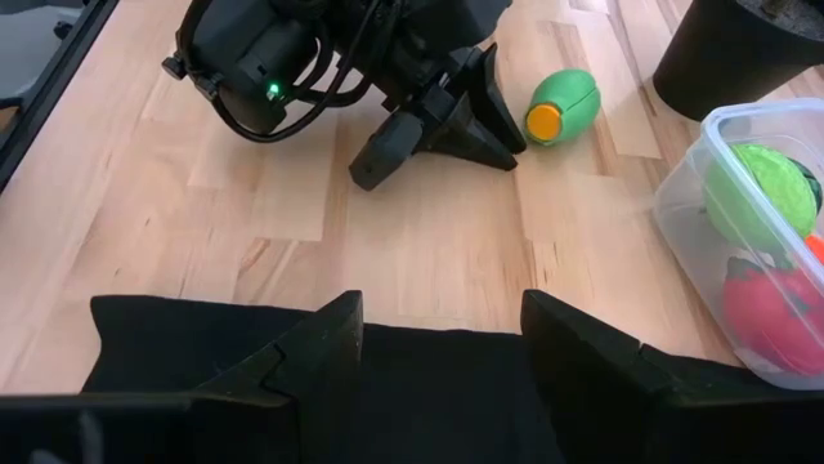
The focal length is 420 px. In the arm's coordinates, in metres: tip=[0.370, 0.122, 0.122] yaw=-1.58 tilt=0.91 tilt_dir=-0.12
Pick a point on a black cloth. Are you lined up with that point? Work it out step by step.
Black cloth: pixel (451, 407)
Spot straight below the gripper: (399, 395)
Error right in the image ≈ 0.028 m
Error up in the image ≈ -0.006 m
Image right, in the arm's axes = (cos(yaw), sin(yaw)) = (cos(-1.58), sin(-1.58)) = (-0.009, -1.000)
Image up, in the arm's axes = (-sin(yaw), cos(yaw)) = (1.000, -0.009)
Move = error right × image right + error up × image up = 0.028 × (-0.009, -1.000) + (-0.006) × (1.000, -0.009) = (-0.006, -0.028) m
Target = tip + move = (0.370, 0.122) + (-0.006, -0.028) = (0.364, 0.094) m
Length of the move = √((-0.006)² + (-0.028)²) = 0.029 m
Lined up (within 0.02 m)? 0.029 ≥ 0.02, so no
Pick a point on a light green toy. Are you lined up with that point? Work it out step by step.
Light green toy: pixel (564, 105)
Spot straight below the gripper: (399, 395)
Error right in the image ≈ 0.118 m
Error up in the image ≈ 0.201 m
Image right, in the arm's axes = (cos(yaw), sin(yaw)) = (cos(-1.58), sin(-1.58)) = (-0.009, -1.000)
Image up, in the arm's axes = (-sin(yaw), cos(yaw)) = (1.000, -0.009)
Move = error right × image right + error up × image up = 0.118 × (-0.009, -1.000) + 0.201 × (1.000, -0.009) = (0.200, -0.120) m
Target = tip + move = (0.370, 0.122) + (0.200, -0.120) = (0.570, 0.002) m
Length of the move = √(0.200² + (-0.120)²) = 0.233 m
Lined up (within 0.02 m)? 0.233 ≥ 0.02, so no
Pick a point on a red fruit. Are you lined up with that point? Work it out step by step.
Red fruit: pixel (767, 322)
Spot straight below the gripper: (399, 395)
Error right in the image ≈ 0.213 m
Error up in the image ≈ 0.040 m
Image right, in the arm's axes = (cos(yaw), sin(yaw)) = (cos(-1.58), sin(-1.58)) = (-0.009, -1.000)
Image up, in the arm's axes = (-sin(yaw), cos(yaw)) = (1.000, -0.009)
Move = error right × image right + error up × image up = 0.213 × (-0.009, -1.000) + 0.040 × (1.000, -0.009) = (0.038, -0.213) m
Target = tip + move = (0.370, 0.122) + (0.038, -0.213) = (0.408, -0.091) m
Length of the move = √(0.038² + (-0.213)²) = 0.216 m
Lined up (within 0.02 m)? 0.216 ≥ 0.02, so no
